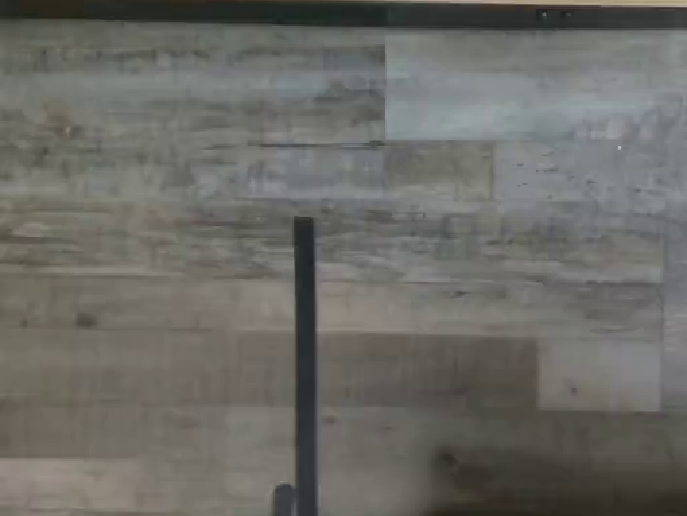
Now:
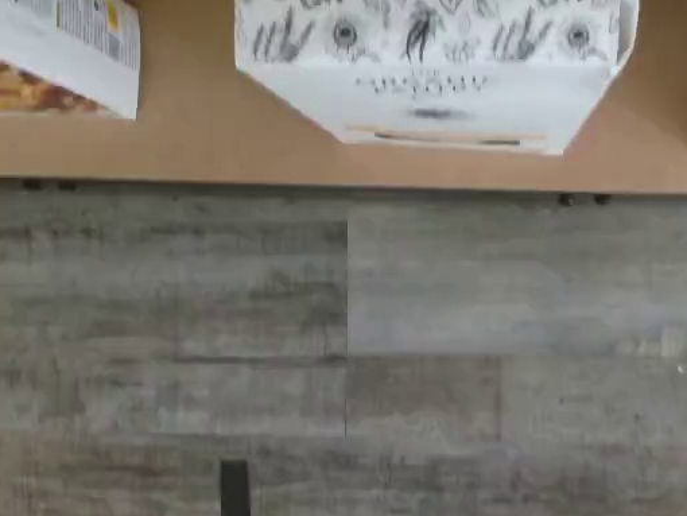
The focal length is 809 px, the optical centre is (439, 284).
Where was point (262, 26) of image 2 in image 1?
out of view
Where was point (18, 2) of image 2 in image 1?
out of view
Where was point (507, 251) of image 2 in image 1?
[499, 65]
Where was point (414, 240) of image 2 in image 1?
[432, 58]
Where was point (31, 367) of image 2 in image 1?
[156, 151]
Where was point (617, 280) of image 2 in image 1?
[576, 85]
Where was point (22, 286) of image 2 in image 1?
[149, 92]
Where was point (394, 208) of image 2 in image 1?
[418, 35]
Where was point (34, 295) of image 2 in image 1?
[158, 99]
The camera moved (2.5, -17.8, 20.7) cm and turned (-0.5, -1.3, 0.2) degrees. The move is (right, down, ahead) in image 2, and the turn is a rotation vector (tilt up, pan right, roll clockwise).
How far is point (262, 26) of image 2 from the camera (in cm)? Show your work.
Same point in image 1: out of view, so can't triangulate
Estimated depth ≈ 25.2 cm
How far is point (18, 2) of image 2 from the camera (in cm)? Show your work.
Same point in image 1: out of view, so can't triangulate
Estimated depth ≈ 32.1 cm
